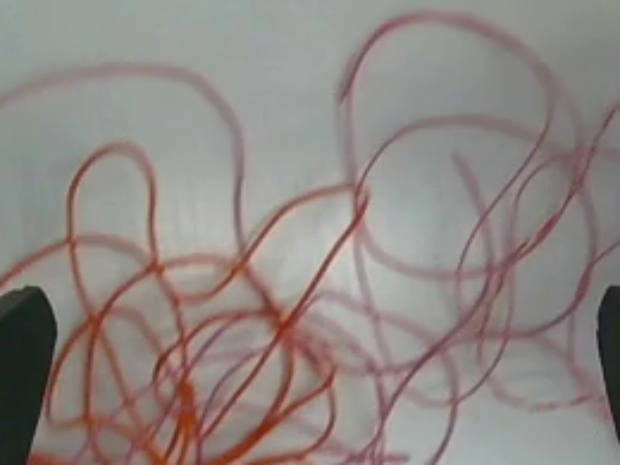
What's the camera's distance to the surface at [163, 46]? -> About 301 millimetres from the camera.
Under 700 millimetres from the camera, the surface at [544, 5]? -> Yes
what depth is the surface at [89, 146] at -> Looks like 294 millimetres.
